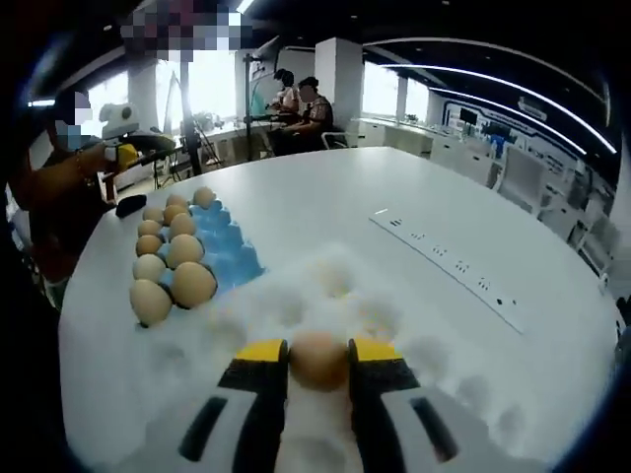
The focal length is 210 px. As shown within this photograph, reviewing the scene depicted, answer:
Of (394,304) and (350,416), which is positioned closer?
(350,416)

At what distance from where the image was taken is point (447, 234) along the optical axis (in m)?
0.297

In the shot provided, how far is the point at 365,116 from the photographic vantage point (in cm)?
447.1

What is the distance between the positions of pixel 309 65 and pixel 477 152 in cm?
382.2

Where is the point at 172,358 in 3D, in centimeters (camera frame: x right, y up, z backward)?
(-10.7, -8.4, -10.5)

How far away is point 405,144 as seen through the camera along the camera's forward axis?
2.897 metres

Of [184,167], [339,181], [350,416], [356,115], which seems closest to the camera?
[350,416]

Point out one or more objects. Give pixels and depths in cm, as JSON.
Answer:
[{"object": "blue egg tray", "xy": [229, 258], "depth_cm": 20.4}, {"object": "white power strip", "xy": [444, 266], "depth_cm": 23.4}, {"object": "white tray", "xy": [434, 345], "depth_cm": 12.1}, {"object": "brown egg", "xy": [317, 364], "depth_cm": 9.6}, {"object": "round white table", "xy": [325, 187], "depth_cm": 41.8}]

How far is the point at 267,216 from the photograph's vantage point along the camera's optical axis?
32.0cm

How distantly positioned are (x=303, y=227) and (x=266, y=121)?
1.918 metres

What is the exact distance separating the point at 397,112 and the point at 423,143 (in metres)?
2.769

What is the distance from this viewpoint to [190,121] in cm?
55.5

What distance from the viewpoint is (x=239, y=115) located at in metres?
3.367

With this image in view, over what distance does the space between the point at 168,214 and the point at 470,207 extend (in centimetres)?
60.3

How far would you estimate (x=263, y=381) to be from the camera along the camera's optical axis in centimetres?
6.3

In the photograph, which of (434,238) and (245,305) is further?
(434,238)

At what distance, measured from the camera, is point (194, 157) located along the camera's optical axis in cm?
63.6

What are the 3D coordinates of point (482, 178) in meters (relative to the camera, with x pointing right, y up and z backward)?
(1.743, 0.680, -1.614)
